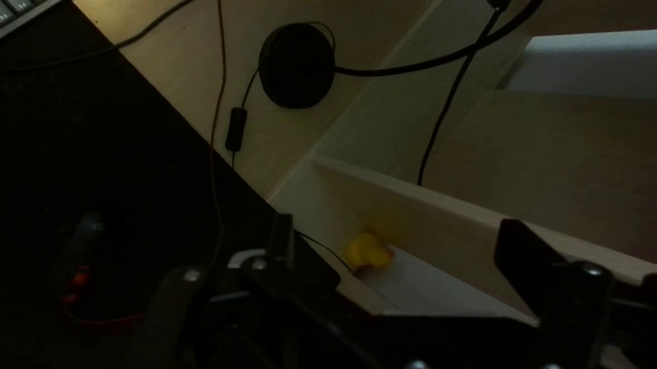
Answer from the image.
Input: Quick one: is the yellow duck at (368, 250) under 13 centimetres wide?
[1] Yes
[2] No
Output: 1
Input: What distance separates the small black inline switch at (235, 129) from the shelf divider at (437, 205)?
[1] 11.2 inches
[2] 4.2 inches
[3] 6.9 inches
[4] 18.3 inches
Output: 1
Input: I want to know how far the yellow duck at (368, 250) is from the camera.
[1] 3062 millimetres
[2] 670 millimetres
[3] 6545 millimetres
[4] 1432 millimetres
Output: 2
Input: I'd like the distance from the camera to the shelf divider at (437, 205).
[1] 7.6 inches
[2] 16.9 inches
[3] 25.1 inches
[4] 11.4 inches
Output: 2
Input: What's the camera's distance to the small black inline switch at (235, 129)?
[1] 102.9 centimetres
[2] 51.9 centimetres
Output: 2
